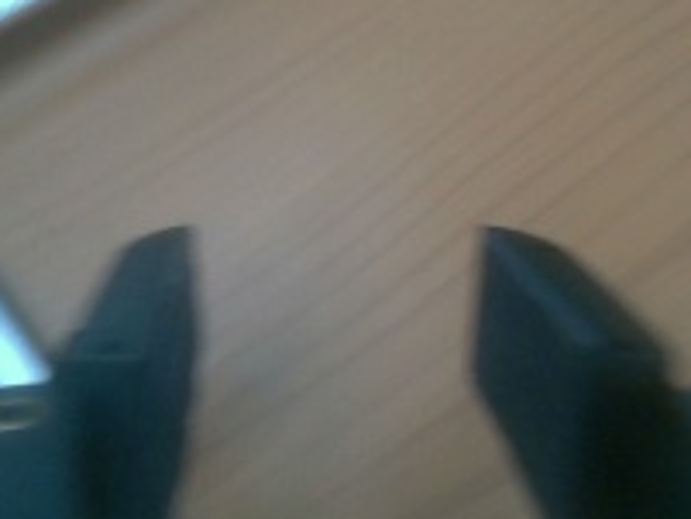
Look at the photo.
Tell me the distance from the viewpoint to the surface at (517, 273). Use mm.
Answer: 91 mm
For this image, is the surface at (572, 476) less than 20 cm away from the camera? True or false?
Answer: true
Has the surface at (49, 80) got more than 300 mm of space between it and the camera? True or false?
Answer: false
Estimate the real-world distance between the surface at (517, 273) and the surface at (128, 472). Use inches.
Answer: 2.0 in
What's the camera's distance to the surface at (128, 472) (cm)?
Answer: 7.3 cm
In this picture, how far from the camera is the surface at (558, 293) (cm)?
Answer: 8.7 cm
